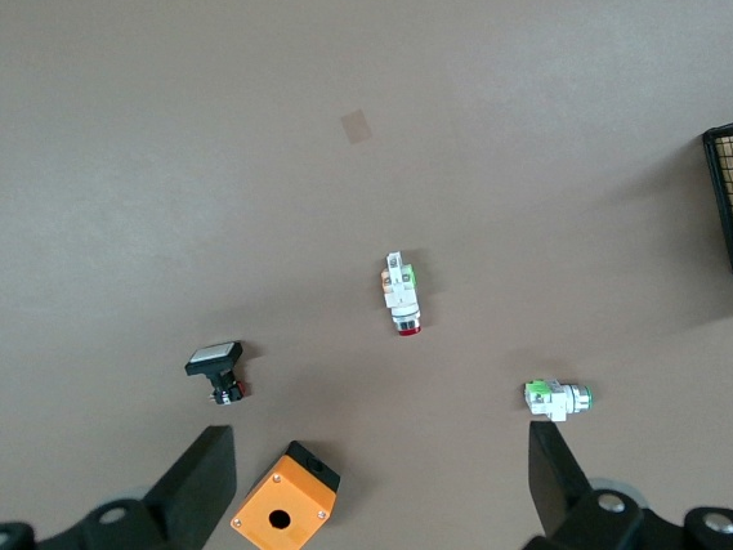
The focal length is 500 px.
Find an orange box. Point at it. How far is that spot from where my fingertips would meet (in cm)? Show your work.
Where the fingertips would meet: pixel (384, 435), depth ≈ 16.4 cm
Orange box: pixel (285, 504), depth ≈ 49.3 cm
Ahead = object depth − fingertip depth = 49.3 − 16.4 = 32.9 cm
Right of the fingertips ≈ -12.0 cm
Down from the fingertips ≈ 19.4 cm
Distance = √(ahead² + right² + down²) = √(32.9² + (-12.0)² + 19.4²) = 40.0 cm
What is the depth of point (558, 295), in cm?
52.2
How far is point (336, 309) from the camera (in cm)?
53.0
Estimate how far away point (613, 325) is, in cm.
52.5
